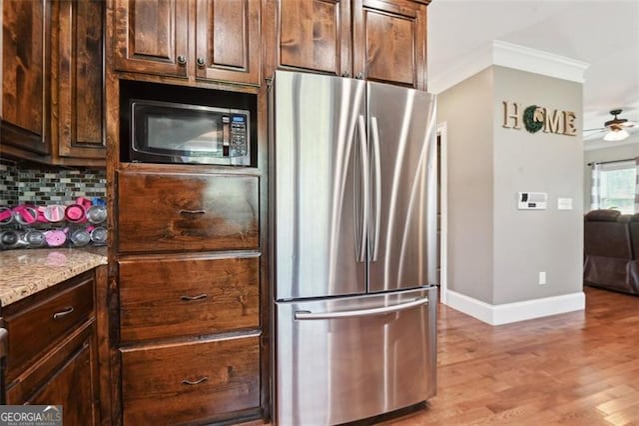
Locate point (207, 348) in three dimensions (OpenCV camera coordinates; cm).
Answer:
(-54, 65, 150)

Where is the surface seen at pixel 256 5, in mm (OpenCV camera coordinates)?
(-318, -1040, 1559)

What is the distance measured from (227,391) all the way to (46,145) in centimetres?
148

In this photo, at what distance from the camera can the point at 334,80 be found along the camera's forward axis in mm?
1464

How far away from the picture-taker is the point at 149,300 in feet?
4.69

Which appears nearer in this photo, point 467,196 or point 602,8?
point 602,8

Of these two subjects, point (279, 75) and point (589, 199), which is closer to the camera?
point (279, 75)

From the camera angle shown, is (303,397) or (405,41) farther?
(405,41)

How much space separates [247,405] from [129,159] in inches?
52.5

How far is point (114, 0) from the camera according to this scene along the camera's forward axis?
54.6 inches

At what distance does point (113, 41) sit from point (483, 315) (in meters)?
3.57

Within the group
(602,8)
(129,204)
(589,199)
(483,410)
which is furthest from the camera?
(589,199)

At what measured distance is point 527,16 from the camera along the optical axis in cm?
251

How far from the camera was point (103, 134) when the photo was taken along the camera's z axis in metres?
1.61

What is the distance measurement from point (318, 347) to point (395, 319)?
16.7 inches

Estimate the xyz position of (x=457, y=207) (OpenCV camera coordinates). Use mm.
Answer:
(1554, -62, 3488)

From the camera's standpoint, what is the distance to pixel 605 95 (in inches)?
173

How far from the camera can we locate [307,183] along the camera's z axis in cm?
145

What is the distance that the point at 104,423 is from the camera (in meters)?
1.39

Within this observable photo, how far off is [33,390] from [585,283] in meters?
5.79

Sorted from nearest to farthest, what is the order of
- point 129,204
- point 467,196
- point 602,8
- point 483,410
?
1. point 129,204
2. point 483,410
3. point 602,8
4. point 467,196

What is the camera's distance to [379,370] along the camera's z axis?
1.57 metres

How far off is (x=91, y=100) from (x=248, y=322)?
1.38m
